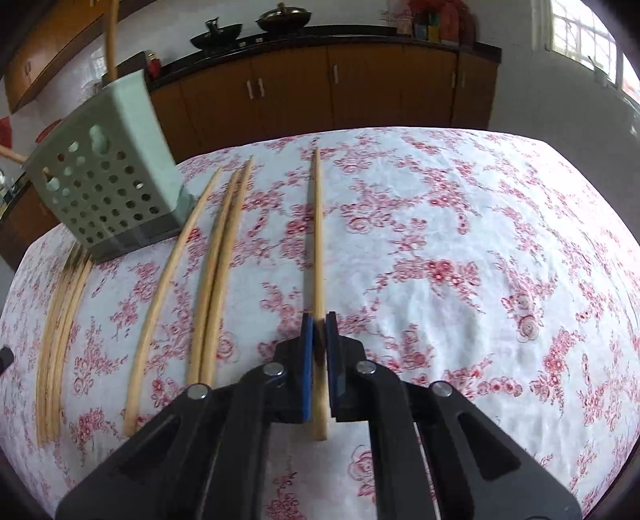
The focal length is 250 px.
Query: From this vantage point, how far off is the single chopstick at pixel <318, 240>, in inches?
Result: approximately 6.5 inches
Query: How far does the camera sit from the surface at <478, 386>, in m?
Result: approximately 0.096 meters
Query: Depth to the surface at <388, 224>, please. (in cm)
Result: approximately 17.4 centimeters
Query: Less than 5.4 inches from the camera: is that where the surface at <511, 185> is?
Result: no
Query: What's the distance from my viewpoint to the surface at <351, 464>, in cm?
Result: approximately 8.3 centimeters
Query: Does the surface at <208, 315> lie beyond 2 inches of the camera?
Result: yes
